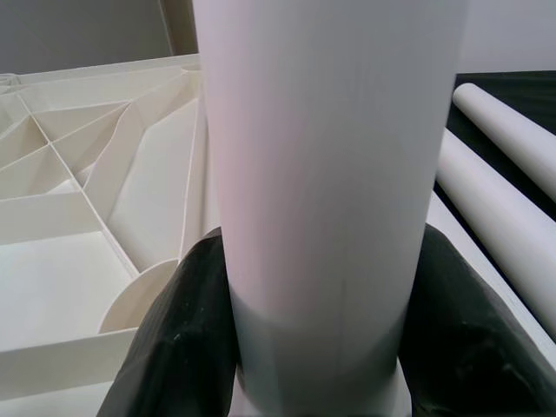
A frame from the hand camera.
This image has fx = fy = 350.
<question>What's the depth to point (428,259)? Answer in a sentence.</question>
<answer>Point (428,259) sits about 6.2 cm away.</answer>
<question>the depth at point (251,402)? Answer in a sentence.</question>
<answer>It's roughly 7.0 cm from the lens.</answer>
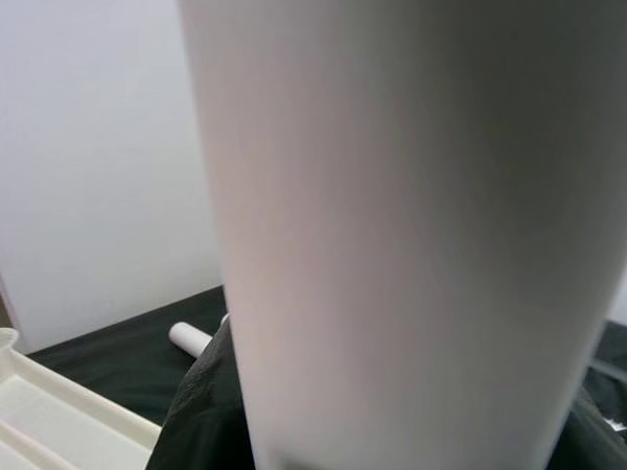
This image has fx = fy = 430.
<question>What's the depth to point (420,295)? Answer in a sentence.</question>
<answer>Point (420,295) sits about 4.9 cm away.</answer>
<question>the depth at the leg located at (402,230)? Answer in a sentence.</question>
<answer>It's roughly 4.6 cm from the lens.</answer>
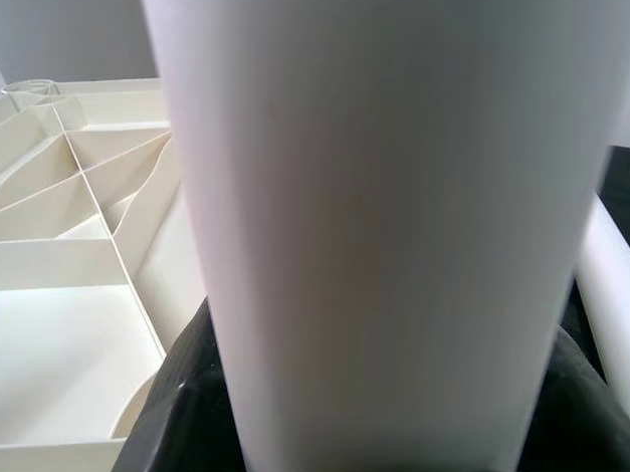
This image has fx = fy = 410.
<question>What's the depth to point (377,288)? Answer in a sentence.</question>
<answer>Point (377,288) sits about 5.1 cm away.</answer>
<question>the depth at the leg located at (385,224)? Answer in a sentence.</question>
<answer>It's roughly 4.7 cm from the lens.</answer>
